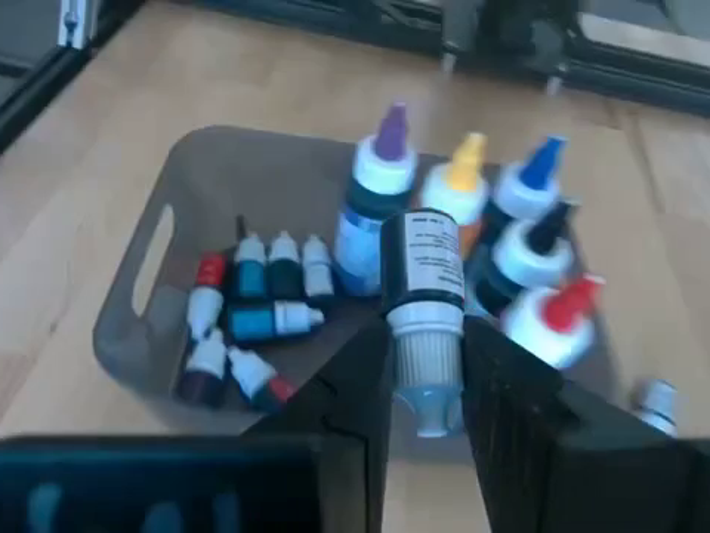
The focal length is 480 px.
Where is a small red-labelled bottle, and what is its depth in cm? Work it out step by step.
Position in the image: (545, 323)
Edges: (528, 290), (593, 334)
Size in pixels = √((593 - 528)² + (334 - 290)²) = 78 px
Actual size ≈ 2.8 cm
Distance from the camera = focal length · actual size / size in pixels = 480 · 2.8 / 78 = 17.2 cm
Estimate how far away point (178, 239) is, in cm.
23.1
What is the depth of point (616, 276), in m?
0.329
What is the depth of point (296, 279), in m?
0.257
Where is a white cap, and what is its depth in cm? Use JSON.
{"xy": [284, 250], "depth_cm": 26.6}
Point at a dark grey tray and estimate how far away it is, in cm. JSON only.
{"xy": [265, 176], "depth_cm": 25.3}
